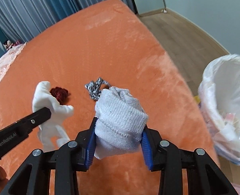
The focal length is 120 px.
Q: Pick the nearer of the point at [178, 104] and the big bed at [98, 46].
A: The point at [178, 104]
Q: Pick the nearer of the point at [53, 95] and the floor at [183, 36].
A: The point at [53, 95]
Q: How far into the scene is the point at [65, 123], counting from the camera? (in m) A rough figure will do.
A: 0.30 m
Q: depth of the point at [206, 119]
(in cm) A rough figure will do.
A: 20 cm
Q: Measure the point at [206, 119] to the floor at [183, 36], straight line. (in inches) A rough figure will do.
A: 49 in
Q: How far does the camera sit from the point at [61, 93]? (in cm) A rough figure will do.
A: 33 cm
